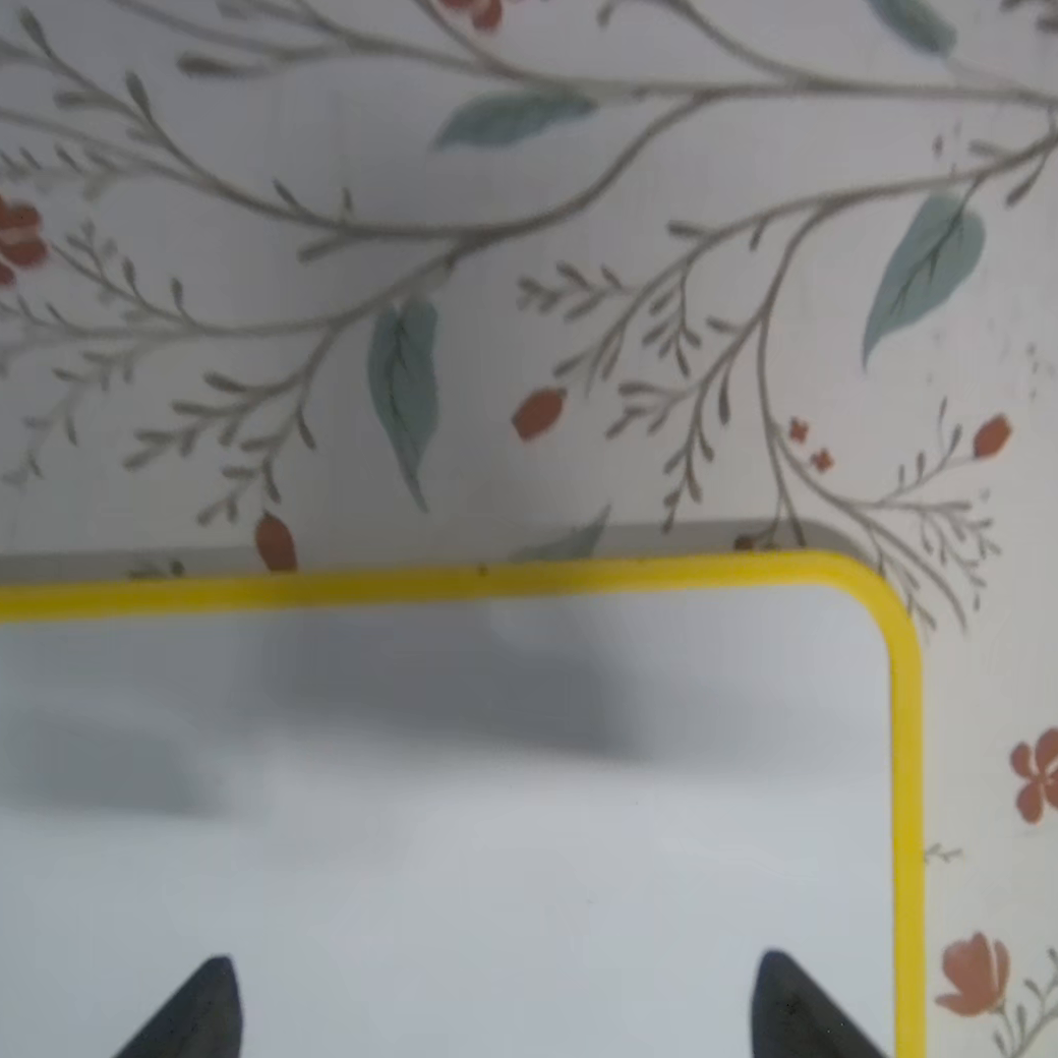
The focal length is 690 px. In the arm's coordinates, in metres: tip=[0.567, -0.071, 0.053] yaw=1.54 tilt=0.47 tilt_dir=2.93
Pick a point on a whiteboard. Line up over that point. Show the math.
Whiteboard: at (494, 803)
Going straight down, the gripper lands at: (475, 893)
Error right in the picture ≈ 0.004 m
Error up in the picture ≈ 0.015 m
Picture right, in the arm's axes = (cos(yaw), sin(yaw)) = (cos(1.54), sin(1.54)) = (0.031, 1.000)
Picture up, in the arm's axes = (-sin(yaw), cos(yaw)) = (-1.000, 0.031)
Move = error right × picture right + error up × picture up = 0.004 × (0.031, 1.000) + 0.015 × (-1.000, 0.031) = (-0.015, 0.004) m
Goal = tip + move = (0.567, -0.071) + (-0.015, 0.004) = (0.552, -0.067) m
Distance to move = √((-0.015)² + 0.004²) = 0.016 m
Lined up already (within 0.02 m)? 0.016 < 0.02, so yes
